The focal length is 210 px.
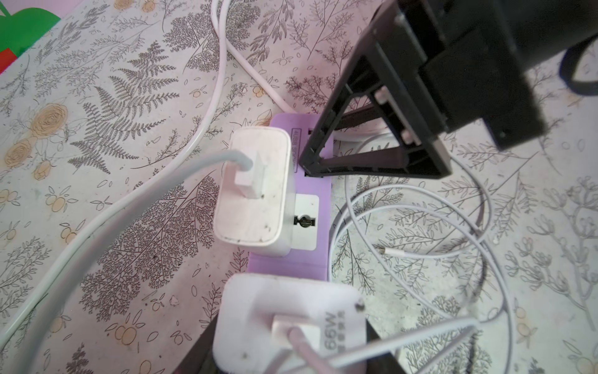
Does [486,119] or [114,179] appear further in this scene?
[114,179]

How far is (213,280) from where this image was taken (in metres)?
0.155

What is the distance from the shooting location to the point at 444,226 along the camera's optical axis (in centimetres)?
15.4

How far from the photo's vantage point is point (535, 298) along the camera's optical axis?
0.136 m

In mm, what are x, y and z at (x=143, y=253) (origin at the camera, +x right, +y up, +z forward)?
(-117, -43, 165)

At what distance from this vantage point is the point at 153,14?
0.256 m

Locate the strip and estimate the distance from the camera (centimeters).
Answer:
[310,259], 12.1 centimeters

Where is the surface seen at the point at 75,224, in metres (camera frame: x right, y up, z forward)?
(-0.183, -0.023, 0.178)

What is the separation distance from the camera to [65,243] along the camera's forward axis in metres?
0.173

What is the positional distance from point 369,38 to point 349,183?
107mm

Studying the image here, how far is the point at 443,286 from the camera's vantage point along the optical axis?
14.3 cm

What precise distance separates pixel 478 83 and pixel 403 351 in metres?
0.144

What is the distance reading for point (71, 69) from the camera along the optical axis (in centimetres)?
23.8

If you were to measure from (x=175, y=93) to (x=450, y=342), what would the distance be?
0.977 ft

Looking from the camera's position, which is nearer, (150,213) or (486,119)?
(486,119)

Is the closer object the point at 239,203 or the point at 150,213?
the point at 239,203

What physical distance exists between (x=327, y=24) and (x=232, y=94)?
0.415 ft

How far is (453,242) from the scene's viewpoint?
151mm
